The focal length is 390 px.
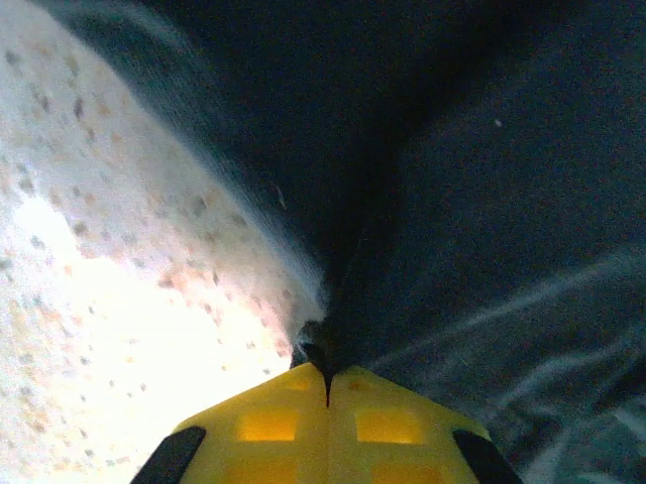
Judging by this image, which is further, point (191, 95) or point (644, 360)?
point (644, 360)

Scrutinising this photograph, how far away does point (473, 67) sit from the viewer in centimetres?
9.2

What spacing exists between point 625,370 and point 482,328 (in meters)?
0.084

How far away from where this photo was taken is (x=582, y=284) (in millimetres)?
143

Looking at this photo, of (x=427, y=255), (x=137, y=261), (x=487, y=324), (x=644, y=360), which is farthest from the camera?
(x=644, y=360)

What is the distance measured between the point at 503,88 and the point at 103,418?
0.466 feet

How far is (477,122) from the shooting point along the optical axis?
0.099m

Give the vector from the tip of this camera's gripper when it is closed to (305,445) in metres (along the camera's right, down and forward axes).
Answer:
(-0.004, -0.004, -0.035)

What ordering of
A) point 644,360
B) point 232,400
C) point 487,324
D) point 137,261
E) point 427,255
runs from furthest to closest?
point 644,360 → point 487,324 → point 427,255 → point 137,261 → point 232,400

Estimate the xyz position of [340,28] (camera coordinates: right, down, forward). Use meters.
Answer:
(0.004, -0.044, 0.080)

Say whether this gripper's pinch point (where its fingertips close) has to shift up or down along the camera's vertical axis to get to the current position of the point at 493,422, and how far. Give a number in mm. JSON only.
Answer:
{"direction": "down", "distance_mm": 46}

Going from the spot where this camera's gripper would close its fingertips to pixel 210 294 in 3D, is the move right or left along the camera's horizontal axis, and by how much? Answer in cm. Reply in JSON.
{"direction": "left", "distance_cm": 3.1}

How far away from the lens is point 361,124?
9.2 cm

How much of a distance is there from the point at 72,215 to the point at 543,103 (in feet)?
0.384

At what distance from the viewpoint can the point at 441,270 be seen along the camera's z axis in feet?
0.391

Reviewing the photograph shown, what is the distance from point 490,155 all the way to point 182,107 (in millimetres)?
79

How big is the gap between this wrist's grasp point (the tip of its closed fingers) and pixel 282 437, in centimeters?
2.3

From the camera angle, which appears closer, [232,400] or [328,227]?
[232,400]

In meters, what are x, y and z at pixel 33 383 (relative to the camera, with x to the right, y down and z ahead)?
(-0.074, 0.037, 0.100)

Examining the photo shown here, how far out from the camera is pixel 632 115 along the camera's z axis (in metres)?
0.112

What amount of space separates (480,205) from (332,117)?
0.053 metres

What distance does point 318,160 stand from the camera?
0.305ft

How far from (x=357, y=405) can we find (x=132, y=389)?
0.075 m

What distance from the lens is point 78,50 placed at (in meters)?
0.069

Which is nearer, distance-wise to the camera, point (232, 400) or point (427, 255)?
point (232, 400)

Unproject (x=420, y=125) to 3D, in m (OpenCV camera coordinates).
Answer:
(0.024, -0.028, 0.096)

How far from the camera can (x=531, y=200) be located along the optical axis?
0.392ft
